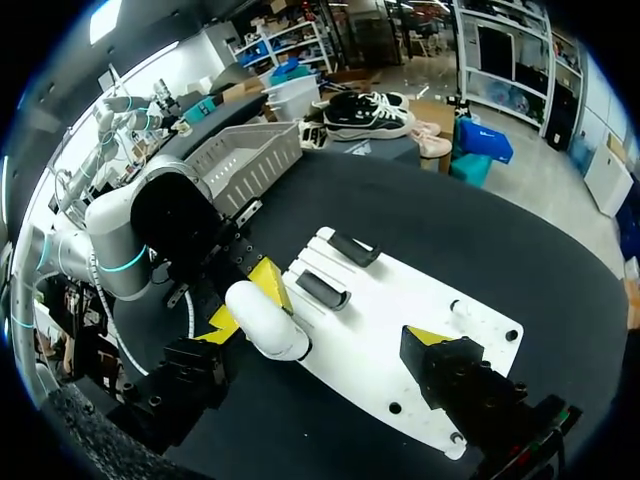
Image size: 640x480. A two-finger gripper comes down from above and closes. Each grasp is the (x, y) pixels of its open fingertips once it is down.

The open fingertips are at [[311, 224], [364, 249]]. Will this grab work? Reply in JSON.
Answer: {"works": false, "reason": "finger_hits_object"}

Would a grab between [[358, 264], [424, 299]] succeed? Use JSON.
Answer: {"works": false, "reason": "finger_hits_object"}

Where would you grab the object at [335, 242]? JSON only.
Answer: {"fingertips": [[345, 268], [365, 241]]}

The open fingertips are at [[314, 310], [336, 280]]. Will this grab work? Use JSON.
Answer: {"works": true}

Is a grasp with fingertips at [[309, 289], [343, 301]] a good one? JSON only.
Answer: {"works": false, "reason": "too_narrow"}

